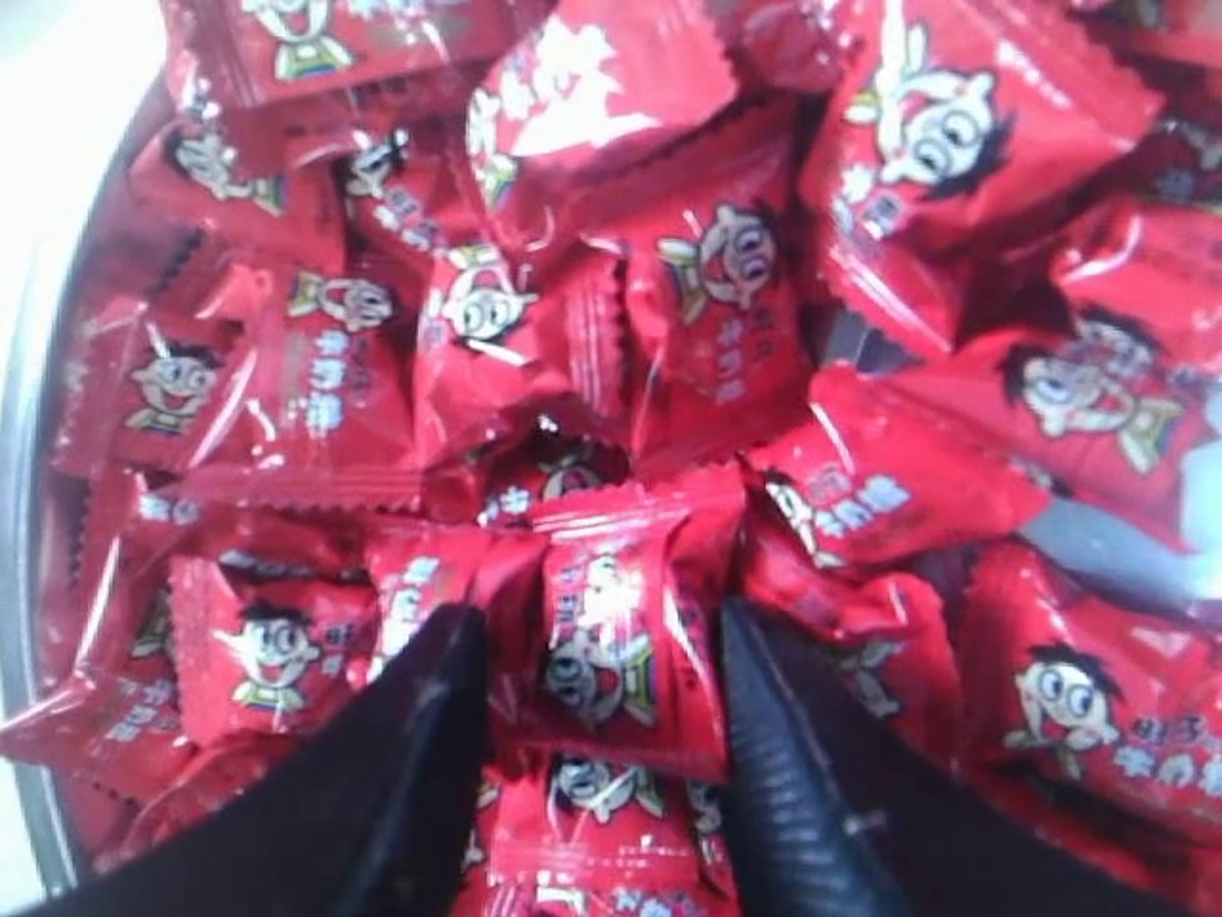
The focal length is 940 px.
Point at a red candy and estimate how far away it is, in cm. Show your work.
Location: (273, 644)
Opposite edges: (273, 583), (273, 732)
Size in pixels = 732 - 583 = 149 px
Actual size: about 2.1 cm
Depth = focal length * actual size / size in pixels = 940 * 2.1 / 149 = 13.2 cm
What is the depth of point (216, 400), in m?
0.142
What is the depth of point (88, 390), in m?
0.143
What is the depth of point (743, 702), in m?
0.103
